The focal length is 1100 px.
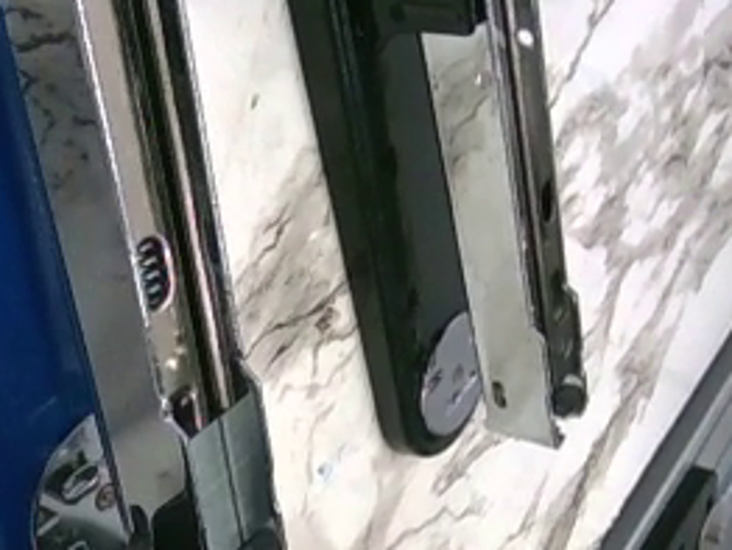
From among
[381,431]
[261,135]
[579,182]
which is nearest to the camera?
[261,135]

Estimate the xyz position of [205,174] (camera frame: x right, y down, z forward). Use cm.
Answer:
(-1.8, -1.1, 12.3)

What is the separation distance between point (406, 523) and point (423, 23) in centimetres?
12.8

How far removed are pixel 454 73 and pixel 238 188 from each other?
0.133ft

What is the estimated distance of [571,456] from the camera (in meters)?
0.35

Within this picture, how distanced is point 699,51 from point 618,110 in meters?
0.06

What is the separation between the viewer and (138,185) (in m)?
0.12

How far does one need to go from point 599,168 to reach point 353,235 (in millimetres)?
124

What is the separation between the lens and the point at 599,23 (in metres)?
0.29

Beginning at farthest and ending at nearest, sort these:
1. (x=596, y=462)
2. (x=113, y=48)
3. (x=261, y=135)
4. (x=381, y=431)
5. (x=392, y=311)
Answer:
1. (x=596, y=462)
2. (x=381, y=431)
3. (x=392, y=311)
4. (x=261, y=135)
5. (x=113, y=48)

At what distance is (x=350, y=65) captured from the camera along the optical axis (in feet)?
0.63

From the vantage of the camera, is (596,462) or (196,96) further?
(596,462)

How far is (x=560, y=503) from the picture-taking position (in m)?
0.35

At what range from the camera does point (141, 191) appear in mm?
117

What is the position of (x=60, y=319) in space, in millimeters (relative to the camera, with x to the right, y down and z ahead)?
(-40, 6, 141)

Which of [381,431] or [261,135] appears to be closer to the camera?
[261,135]

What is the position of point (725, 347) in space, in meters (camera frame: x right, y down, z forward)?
(0.156, 0.033, 0.498)

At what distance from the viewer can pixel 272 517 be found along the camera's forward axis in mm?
141

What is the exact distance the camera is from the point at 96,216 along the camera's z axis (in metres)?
0.13

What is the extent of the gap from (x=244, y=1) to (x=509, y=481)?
17.9 cm

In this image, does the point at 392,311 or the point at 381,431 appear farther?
the point at 381,431

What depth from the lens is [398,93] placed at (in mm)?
199
